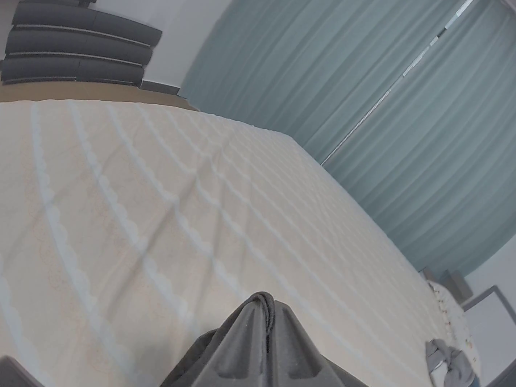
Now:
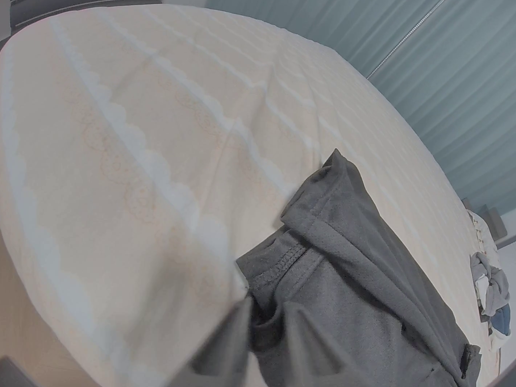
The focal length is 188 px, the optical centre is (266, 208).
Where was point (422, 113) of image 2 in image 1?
[377, 193]
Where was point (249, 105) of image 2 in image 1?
[119, 277]
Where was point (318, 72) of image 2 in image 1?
[250, 182]
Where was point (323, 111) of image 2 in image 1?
[226, 250]
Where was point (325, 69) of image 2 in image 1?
[263, 172]
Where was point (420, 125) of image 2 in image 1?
[376, 204]
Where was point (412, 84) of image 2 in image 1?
[367, 165]
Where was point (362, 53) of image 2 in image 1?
[320, 137]
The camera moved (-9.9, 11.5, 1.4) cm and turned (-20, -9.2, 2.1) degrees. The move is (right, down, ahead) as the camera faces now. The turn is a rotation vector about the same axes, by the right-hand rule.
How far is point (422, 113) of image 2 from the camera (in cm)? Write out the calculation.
Match in image 1: (377, 193)
Lens distortion: too large to triangulate
Estimated depth ≈ 102.5 cm
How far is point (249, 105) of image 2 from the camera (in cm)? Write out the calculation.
Match in image 1: (119, 277)
Lens distortion: too large to triangulate
Estimated depth ≈ 17.1 cm
